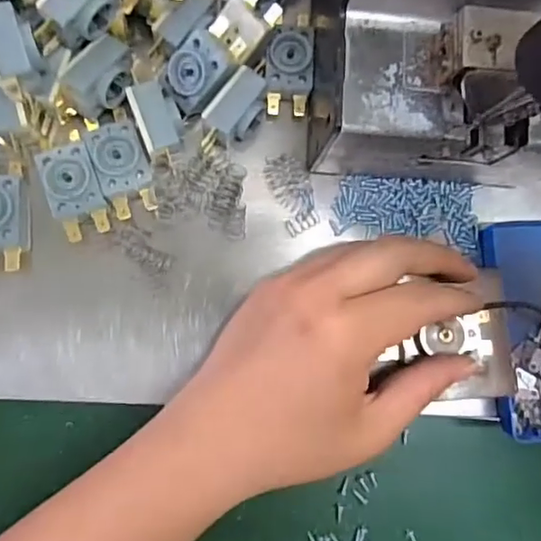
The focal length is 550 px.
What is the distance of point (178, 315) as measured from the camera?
0.29 meters

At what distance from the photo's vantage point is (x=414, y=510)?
0.32 metres

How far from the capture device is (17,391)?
0.914 ft

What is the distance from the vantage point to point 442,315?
0.24m

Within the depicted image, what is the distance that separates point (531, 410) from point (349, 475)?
4.09 inches

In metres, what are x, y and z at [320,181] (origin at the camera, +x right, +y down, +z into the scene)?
(0.028, -0.050, 0.299)

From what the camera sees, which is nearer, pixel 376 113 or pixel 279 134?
pixel 376 113

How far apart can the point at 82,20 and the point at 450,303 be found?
0.22 meters

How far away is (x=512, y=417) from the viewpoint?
0.29 metres

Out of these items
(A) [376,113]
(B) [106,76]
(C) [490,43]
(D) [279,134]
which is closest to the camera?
(C) [490,43]

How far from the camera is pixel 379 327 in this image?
221 millimetres

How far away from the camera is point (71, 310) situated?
28.5cm

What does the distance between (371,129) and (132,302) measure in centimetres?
15.0

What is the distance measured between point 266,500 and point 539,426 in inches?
5.94

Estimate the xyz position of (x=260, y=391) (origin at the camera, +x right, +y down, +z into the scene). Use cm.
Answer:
(-0.4, 5.0, 23.4)

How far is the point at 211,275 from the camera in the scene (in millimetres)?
292

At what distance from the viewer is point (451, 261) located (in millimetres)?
254

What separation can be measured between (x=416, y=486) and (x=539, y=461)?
74mm

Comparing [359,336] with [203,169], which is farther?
[203,169]

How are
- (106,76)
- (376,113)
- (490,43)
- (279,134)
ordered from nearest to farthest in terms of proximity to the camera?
1. (490,43)
2. (376,113)
3. (106,76)
4. (279,134)

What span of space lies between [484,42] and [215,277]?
0.554ft

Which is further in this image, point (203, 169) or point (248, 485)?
point (203, 169)

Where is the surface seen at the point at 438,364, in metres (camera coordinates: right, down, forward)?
(0.078, 0.042, 0.256)
